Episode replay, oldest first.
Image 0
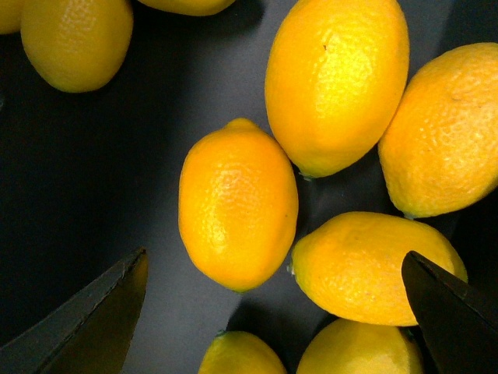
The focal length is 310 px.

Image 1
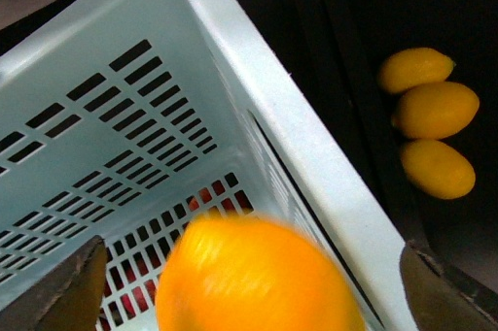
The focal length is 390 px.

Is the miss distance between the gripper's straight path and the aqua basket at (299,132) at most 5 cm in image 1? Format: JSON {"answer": true}
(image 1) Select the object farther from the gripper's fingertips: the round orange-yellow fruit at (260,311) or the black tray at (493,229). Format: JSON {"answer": "black tray"}
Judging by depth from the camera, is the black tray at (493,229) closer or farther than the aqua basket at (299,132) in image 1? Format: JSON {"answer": "farther"}
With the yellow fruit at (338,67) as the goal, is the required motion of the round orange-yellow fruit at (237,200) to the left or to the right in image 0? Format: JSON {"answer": "right"}
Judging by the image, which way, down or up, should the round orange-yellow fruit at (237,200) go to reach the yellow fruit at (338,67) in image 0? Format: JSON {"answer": "up"}
